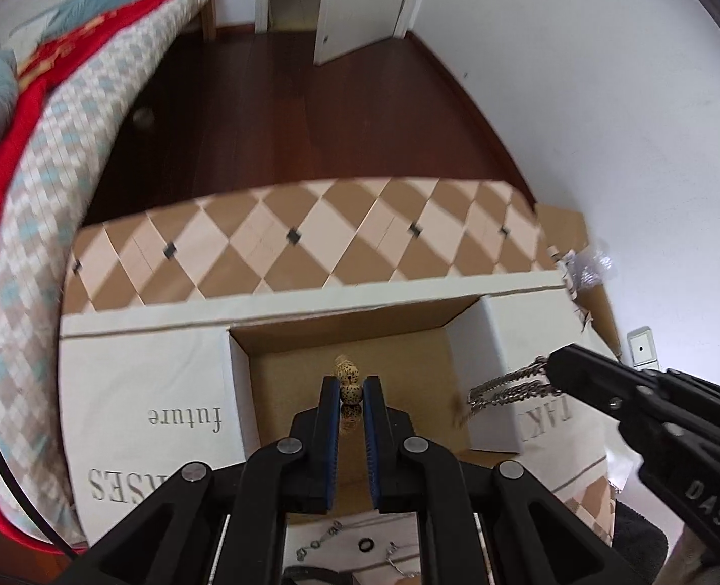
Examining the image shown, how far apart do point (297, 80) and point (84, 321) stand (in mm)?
1308

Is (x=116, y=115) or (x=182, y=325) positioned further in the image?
(x=116, y=115)

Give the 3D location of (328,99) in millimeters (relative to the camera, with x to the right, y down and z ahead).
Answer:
(-118, -778, 1068)

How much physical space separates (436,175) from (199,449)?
103.5 centimetres

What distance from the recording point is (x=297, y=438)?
79 millimetres

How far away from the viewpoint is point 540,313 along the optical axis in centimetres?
30.5

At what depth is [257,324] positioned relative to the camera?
175 mm

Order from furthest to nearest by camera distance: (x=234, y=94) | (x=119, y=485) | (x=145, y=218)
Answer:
1. (x=234, y=94)
2. (x=145, y=218)
3. (x=119, y=485)

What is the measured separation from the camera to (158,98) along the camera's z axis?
94.9 centimetres

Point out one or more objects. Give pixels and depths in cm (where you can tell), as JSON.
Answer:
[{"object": "counter", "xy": [155, 380], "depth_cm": 20.8}, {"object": "open cardboard box", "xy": [492, 359], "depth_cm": 20.6}, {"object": "silver chain", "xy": [507, 390]}]

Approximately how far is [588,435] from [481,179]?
1002 millimetres

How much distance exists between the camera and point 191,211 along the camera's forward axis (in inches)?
10.67

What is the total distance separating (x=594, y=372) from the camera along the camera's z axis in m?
0.097

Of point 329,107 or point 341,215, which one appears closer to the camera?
point 341,215

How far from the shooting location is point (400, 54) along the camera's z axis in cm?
138.3

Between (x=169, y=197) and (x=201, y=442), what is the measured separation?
2.732 ft

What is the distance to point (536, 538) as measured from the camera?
0.042m

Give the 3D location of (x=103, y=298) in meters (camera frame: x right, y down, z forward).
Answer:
(-0.244, 0.003, 0.221)
